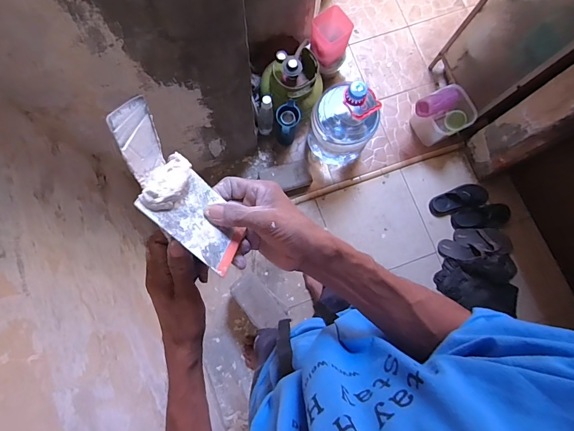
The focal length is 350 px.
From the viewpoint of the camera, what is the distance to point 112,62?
671 mm

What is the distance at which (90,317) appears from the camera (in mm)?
718

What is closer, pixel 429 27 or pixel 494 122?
pixel 494 122

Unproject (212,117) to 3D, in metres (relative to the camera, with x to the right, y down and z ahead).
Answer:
(-0.233, -0.305, 1.061)

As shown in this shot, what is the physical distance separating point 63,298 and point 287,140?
110.8 centimetres

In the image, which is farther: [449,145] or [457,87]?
[449,145]

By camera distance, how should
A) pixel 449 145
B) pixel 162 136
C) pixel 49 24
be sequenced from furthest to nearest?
pixel 449 145
pixel 162 136
pixel 49 24

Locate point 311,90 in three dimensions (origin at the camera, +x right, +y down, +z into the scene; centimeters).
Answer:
(9.6, -49.9, 137.4)

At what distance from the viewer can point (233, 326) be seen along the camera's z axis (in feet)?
4.69

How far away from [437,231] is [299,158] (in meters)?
0.67

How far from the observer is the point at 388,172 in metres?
1.55

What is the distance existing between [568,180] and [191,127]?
1.23 m

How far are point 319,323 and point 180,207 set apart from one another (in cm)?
39.1

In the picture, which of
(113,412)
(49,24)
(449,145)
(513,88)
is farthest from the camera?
(449,145)

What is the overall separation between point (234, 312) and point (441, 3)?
1787 mm

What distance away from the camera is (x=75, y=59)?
0.64 meters

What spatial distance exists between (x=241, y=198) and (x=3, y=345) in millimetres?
415

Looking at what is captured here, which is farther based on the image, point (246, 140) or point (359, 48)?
point (359, 48)

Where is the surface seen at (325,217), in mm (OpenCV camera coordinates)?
(165, 6, 1516)

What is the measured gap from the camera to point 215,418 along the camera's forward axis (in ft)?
4.52

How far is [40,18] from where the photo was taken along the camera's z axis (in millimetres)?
526

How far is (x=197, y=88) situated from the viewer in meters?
0.88

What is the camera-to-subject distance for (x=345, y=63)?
1623mm
